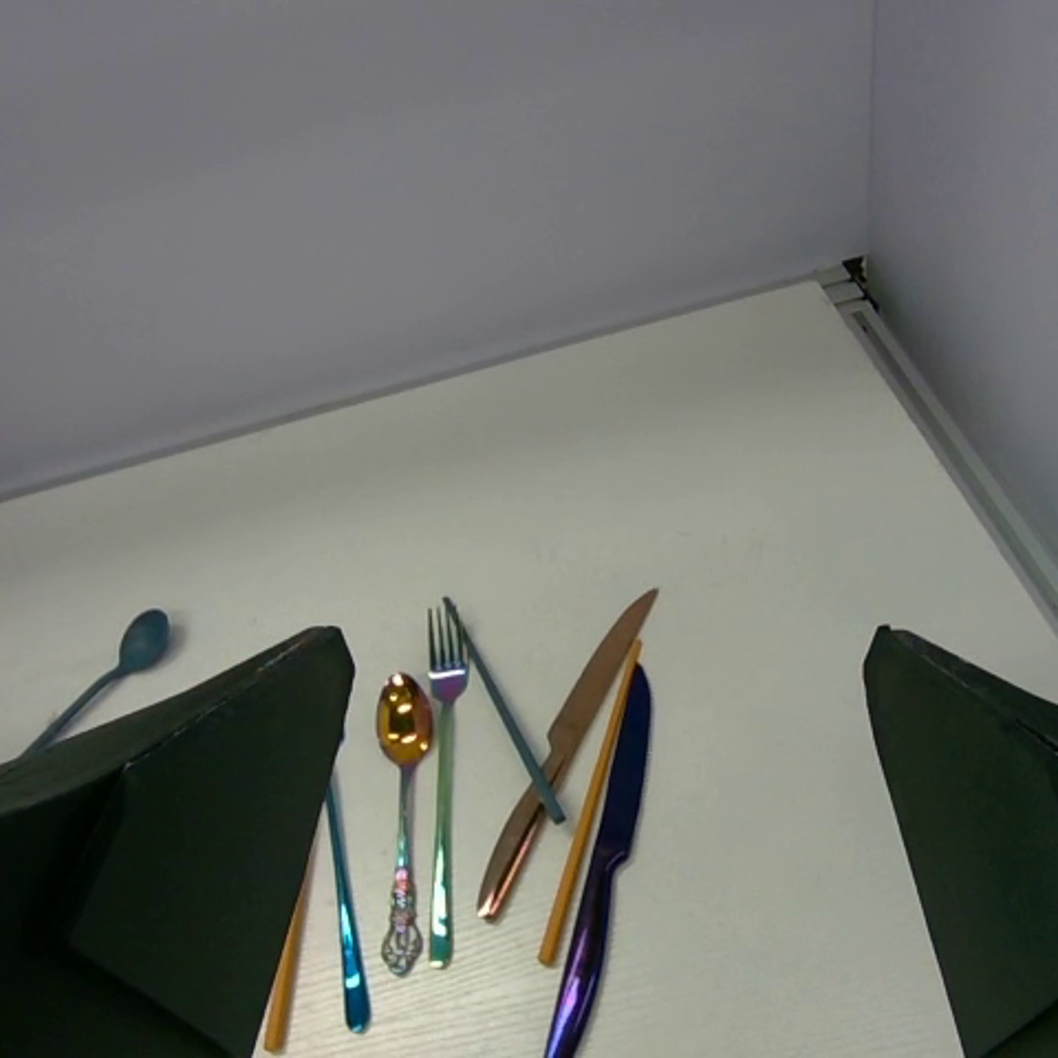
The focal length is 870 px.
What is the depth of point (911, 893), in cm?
40.0
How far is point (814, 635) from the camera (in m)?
0.502
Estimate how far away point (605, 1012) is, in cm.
39.2
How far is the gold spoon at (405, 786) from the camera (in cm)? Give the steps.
Physical span ~ 15.8 cm
Opposite edges: (405, 675), (405, 973)
Apparent span = 973 - 675 = 298 px
Distance from the camera = focal length * physical span / apparent span = 870 * 15.8 / 298 = 46.1 cm
